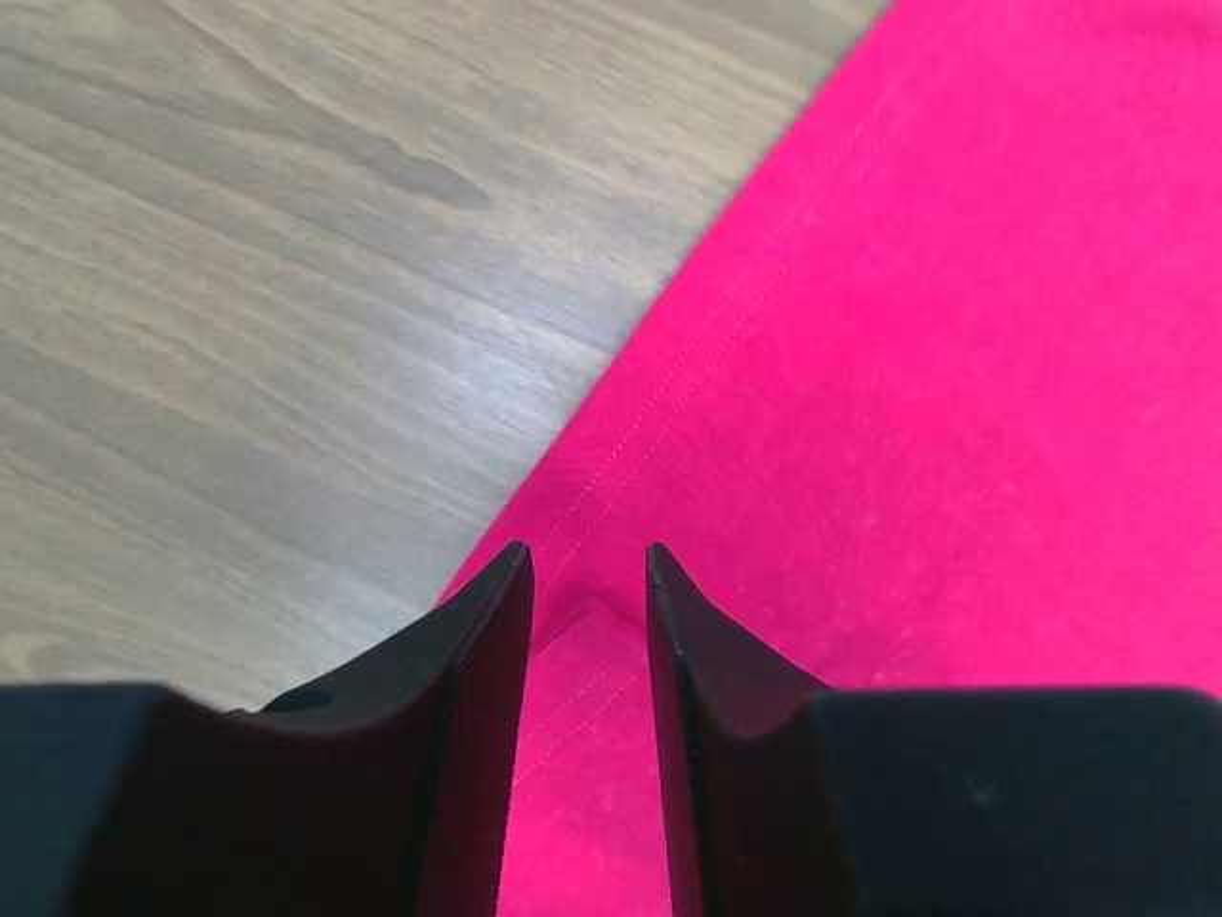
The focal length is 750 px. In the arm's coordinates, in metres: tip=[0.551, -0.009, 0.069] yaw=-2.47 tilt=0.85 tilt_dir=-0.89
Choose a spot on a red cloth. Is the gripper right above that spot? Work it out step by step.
Red cloth: pixel (909, 415)
Where the gripper would land: (595, 536)
Gap right in the picture ≈ 0.080 m
Gap up in the picture ≈ 0.031 m
Picture right, in the arm's axes = (cos(yaw), sin(yaw)) = (cos(-2.47), sin(-2.47)) = (-0.783, -0.622)
Picture up, in the arm's axes = (-sin(yaw), cos(yaw)) = (0.622, -0.783)
Move = gap right × picture right + gap up × picture up = 0.080 × (-0.783, -0.622) + 0.031 × (0.622, -0.783) = (-0.043, -0.074) m
Goal = tip + move = (0.551, -0.009) + (-0.043, -0.074) = (0.508, -0.083) m
Length of the move = √((-0.043)² + (-0.074)²) = 0.086 m
Lined up (within 0.02 m)? 0.086 ≥ 0.02, so no
